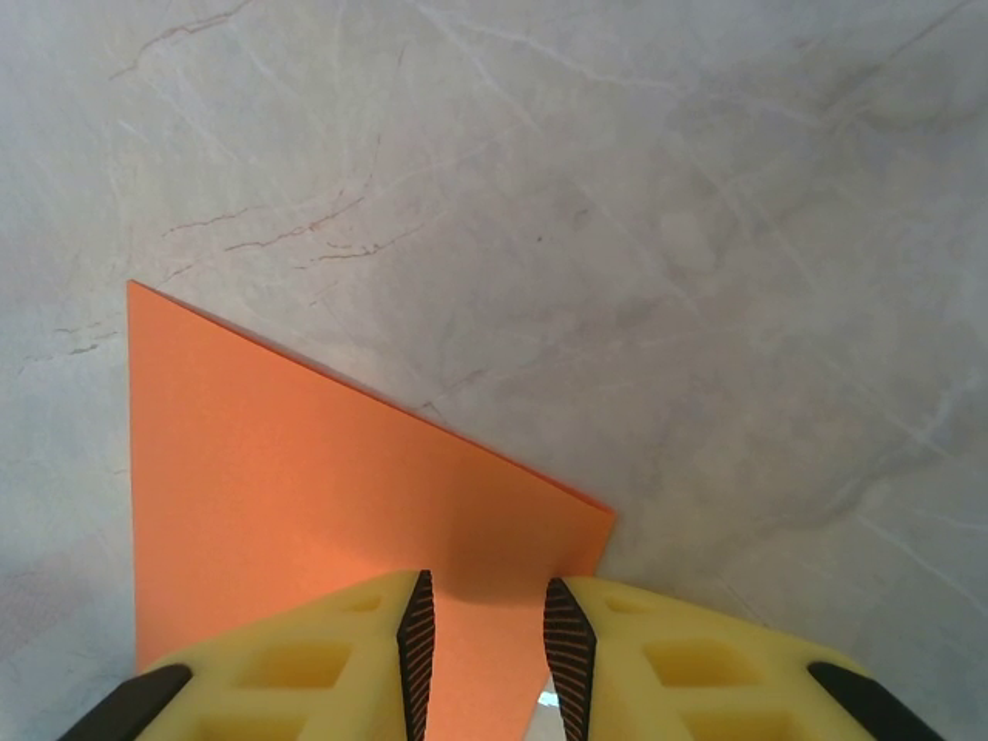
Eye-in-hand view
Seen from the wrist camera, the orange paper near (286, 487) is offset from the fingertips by 3.8 cm to the left.
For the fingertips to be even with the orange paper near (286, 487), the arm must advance 2.1 cm.
